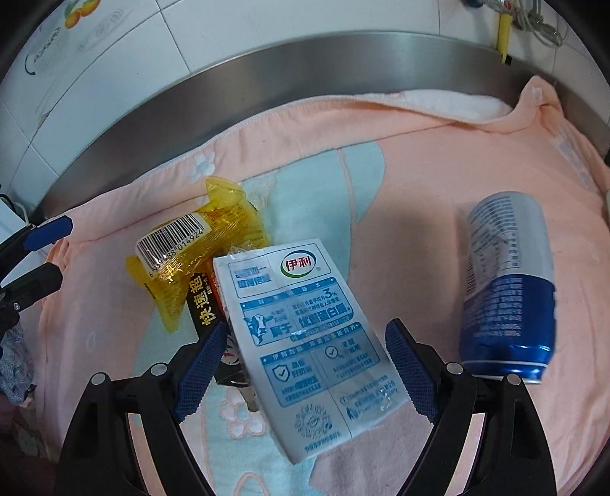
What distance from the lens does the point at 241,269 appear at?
0.114 m

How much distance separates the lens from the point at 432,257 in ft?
0.508

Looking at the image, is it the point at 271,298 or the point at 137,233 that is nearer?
the point at 271,298

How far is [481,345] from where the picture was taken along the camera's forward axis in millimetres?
86

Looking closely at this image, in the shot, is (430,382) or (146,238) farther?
(146,238)

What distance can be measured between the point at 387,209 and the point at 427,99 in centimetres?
15.9

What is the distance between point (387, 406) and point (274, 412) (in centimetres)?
4.9

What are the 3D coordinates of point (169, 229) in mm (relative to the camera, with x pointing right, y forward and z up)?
(-80, 122, 18)

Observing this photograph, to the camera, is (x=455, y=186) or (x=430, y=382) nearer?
(x=430, y=382)

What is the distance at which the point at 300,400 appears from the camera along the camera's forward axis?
81 mm

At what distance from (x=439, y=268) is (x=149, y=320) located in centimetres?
24.7

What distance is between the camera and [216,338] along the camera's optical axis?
0.328 ft

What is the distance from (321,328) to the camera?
0.339ft

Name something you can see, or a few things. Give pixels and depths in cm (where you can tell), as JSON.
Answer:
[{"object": "black packet", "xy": [203, 309], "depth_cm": 15.0}, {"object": "white-and-blue milk carton", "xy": [305, 328], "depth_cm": 10.2}, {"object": "dented blue can", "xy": [507, 290]}]

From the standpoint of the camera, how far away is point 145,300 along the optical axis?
7.43 inches

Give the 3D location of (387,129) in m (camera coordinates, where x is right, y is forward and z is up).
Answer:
(0.091, 0.218, 0.142)

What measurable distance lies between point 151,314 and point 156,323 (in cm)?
1.2

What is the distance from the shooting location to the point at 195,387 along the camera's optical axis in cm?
7.3
